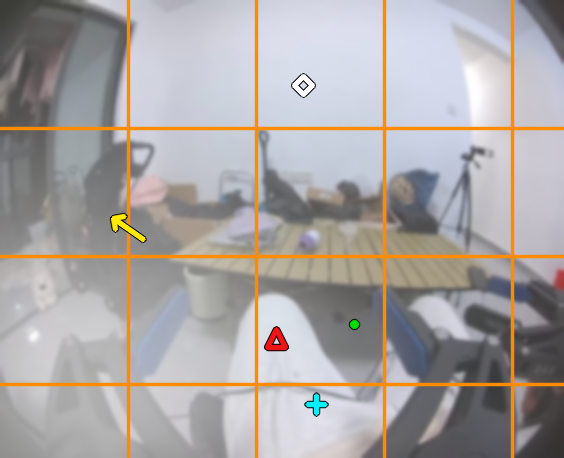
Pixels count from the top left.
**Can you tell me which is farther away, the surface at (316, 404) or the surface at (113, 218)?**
the surface at (113, 218)

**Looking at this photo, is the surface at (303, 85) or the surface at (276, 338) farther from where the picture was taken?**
the surface at (303, 85)

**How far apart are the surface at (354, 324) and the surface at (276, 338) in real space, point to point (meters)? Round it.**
0.91m

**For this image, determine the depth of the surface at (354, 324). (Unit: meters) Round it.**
1.05m

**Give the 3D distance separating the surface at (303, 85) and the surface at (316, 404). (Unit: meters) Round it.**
1.73m

